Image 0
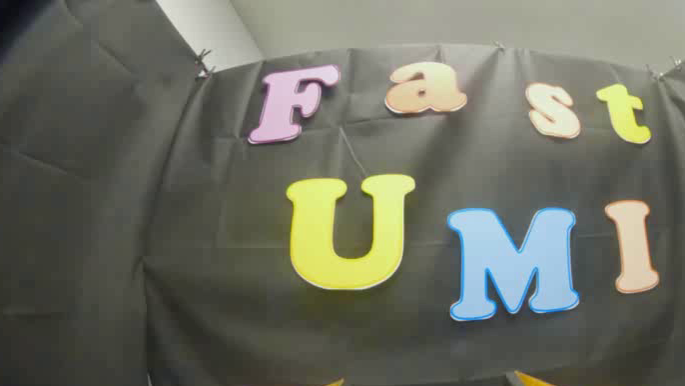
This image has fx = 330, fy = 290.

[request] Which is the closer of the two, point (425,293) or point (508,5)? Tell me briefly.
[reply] Point (425,293), I think.
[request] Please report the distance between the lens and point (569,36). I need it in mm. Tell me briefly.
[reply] Close to 1606 mm.
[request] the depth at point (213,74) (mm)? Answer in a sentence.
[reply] It's about 1254 mm away.
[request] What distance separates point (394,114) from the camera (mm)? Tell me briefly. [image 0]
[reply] Maybe 983 mm.
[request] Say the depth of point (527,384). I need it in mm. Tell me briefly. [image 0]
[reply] About 102 mm from the camera.
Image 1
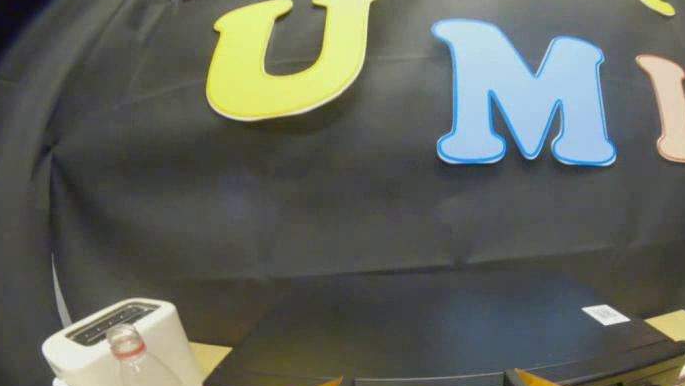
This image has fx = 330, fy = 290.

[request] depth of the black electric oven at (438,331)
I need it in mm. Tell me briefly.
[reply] 207 mm, roughly.
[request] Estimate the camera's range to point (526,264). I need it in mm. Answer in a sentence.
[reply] It's 446 mm away.
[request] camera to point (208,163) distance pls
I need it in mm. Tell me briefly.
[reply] Looks like 530 mm.
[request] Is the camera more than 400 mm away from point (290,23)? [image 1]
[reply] yes
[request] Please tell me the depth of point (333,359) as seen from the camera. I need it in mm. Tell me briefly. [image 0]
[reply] About 703 mm.
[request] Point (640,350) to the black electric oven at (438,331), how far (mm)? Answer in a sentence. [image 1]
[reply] It's about 152 mm.
